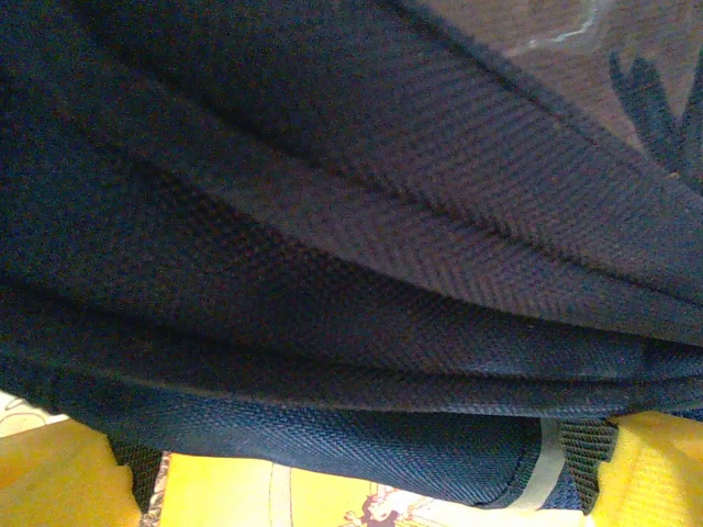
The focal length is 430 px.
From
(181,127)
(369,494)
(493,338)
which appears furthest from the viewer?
(369,494)

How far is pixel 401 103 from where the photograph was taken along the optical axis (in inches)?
2.11

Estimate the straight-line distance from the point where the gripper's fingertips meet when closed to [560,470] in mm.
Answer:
46

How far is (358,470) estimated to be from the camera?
82mm

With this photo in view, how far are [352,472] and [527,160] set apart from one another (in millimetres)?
65

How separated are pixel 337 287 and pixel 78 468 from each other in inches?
2.03

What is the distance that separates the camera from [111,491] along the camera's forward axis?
7.6 cm

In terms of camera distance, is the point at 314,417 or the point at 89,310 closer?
the point at 89,310

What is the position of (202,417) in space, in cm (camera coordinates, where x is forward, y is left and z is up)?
(6.8, 2.5, -2.5)

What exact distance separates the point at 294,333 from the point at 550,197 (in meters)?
0.042

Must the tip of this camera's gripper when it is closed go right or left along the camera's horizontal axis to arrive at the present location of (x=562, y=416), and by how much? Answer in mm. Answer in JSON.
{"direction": "right", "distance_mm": 35}

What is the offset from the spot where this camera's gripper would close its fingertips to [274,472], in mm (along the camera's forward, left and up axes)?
(48, 29, -35)

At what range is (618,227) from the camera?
0.221ft

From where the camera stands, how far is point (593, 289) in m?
0.069

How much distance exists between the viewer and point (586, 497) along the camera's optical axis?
0.086m

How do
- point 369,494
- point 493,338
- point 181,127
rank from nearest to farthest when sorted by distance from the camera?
point 181,127 < point 493,338 < point 369,494

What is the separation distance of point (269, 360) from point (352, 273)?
17mm

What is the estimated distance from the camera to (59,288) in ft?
0.173

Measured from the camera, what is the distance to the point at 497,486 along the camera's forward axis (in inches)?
3.57

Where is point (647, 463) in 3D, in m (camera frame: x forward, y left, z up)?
(0.068, -0.047, -0.032)

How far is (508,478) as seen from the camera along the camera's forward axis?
91 millimetres

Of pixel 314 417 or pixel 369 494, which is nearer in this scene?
pixel 314 417

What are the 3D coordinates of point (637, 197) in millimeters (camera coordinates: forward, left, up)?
(68, -45, 11)

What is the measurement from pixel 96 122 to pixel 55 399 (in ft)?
0.136

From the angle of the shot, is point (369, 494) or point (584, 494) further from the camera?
point (369, 494)

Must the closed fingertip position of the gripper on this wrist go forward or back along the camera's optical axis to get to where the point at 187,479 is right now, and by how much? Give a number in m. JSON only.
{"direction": "forward", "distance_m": 0.041}

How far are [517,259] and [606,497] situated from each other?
0.170ft
